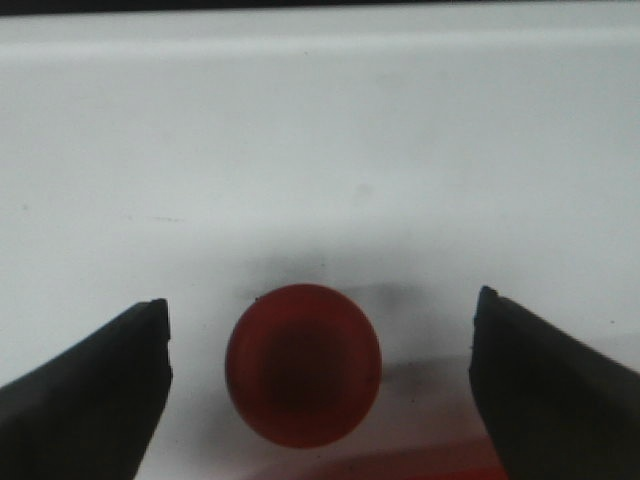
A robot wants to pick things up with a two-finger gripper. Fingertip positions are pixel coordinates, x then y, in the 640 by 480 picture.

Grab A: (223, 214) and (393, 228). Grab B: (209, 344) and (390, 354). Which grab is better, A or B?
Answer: B

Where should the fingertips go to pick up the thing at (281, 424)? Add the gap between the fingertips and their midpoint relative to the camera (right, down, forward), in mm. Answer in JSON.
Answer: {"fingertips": [[209, 415], [382, 297]], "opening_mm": 63, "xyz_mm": [-7, 42, 151]}

